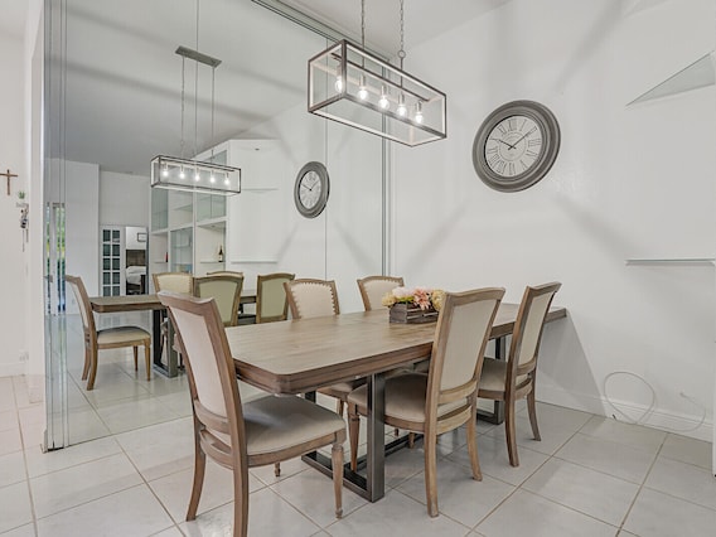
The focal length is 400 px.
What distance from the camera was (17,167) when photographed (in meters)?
3.85

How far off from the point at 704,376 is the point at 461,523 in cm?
198

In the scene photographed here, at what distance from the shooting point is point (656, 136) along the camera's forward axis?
2.63 m

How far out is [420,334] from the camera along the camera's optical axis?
2.00 m

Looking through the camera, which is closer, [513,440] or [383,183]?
[513,440]

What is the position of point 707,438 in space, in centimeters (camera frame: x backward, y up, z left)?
(-247, -106, -220)

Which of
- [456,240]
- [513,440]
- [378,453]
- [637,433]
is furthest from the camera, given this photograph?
[456,240]

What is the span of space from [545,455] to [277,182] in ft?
9.35

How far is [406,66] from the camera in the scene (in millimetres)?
4197

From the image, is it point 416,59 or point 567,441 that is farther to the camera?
point 416,59

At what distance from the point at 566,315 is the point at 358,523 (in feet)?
7.32

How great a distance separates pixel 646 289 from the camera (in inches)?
106

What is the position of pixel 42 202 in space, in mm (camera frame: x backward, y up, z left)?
(-2429, 403, 1919)

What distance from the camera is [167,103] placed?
2.88 m

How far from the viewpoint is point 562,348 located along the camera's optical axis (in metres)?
3.10

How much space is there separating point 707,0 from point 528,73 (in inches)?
43.5

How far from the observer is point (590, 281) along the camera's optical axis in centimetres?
293

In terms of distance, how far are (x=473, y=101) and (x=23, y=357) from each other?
4941mm

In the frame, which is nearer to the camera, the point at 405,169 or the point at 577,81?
the point at 577,81

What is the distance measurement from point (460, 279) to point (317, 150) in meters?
1.83

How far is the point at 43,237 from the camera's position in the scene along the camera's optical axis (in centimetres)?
238

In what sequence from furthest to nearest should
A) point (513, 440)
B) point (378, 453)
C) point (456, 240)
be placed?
point (456, 240)
point (513, 440)
point (378, 453)

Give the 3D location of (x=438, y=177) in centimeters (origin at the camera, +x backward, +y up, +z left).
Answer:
(-384, 89, -78)
